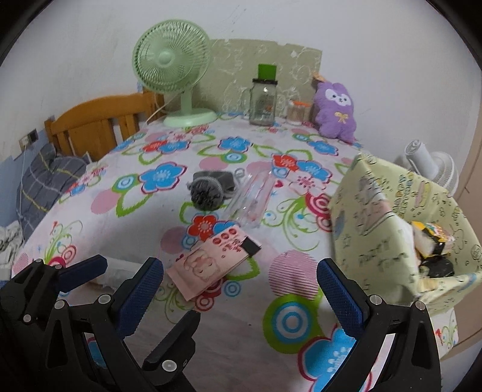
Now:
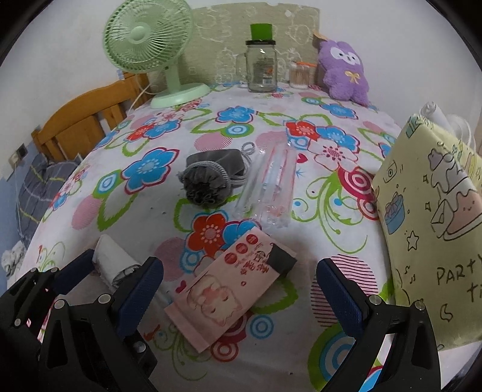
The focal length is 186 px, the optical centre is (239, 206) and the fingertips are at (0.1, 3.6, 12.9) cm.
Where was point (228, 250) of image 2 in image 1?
[215, 236]
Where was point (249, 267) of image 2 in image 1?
[228, 247]
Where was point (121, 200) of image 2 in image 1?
[137, 196]
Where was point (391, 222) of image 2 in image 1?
[337, 231]
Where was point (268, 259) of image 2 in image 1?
[242, 244]
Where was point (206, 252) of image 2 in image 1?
[200, 237]
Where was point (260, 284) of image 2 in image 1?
[234, 258]
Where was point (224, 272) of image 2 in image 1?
[211, 248]
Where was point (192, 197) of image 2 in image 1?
[195, 199]
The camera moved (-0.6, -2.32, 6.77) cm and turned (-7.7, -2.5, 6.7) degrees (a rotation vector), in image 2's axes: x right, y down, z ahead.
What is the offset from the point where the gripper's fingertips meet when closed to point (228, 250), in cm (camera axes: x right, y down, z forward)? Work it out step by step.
In image 1: (215, 236)
Lens distortion: small
With the camera's turn undone = (215, 236) rotated by (7.7, 2.5, -6.7) degrees = (226, 213)
Shift in y = 213 - 250 = -37 px
Pixels from centre = 213 - 206 = 7 px
Depth = (focal length * move down - pixels from centre * move ahead) / shift = (186 * (-2.32) - 7 * 6.77) / (-37) = (-431.52 - 47.39) / (-37) = -478.91 / (-37) = 12.9 cm
Right of the camera = (x - centre x) * depth / focal length = (228 - 239) * 12.9 / 186 = -0.8 cm
Down from the camera = (y - centre y) * depth / focal length = (250 - 206) * 12.9 / 186 = 3.1 cm
Offset = (right, down, depth) - fingertips = (-0.8, 3.1, 12.9) - (0.1, 3.6, 12.9) = (-0.9, -0.5, 0.0) cm
Between the fingers? yes
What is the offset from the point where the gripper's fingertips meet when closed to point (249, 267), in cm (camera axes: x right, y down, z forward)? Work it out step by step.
In image 1: (228, 247)
Lens distortion: small
With the camera's turn undone = (228, 247) rotated by (7.7, 2.5, -6.7) degrees = (240, 222)
Shift in y = 222 - 267 = -45 px
Pixels from centre = 222 - 206 = 16 px
Depth = (focal length * move down - pixels from centre * move ahead) / shift = (186 * (-2.32) - 16 * 6.77) / (-45) = (-431.52 - 108.32) / (-45) = -539.84 / (-45) = 12.0 cm
Right of the camera ~ 0.7 cm
Down from the camera ~ 4.1 cm
Offset = (right, down, depth) - fingertips = (0.7, 4.1, 12.0) - (0.1, 3.6, 12.9) = (0.6, 0.5, -0.9) cm
Between the fingers? yes
